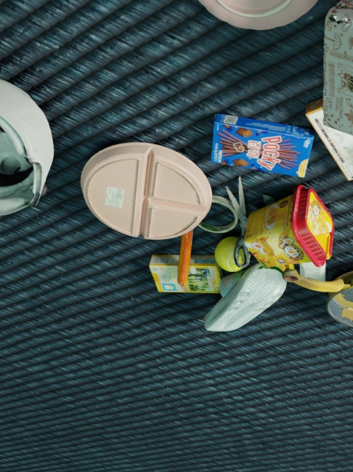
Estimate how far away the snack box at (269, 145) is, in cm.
106.0
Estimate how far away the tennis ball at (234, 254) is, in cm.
123.7
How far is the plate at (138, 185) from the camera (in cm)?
114.9
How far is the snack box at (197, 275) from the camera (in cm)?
133.3
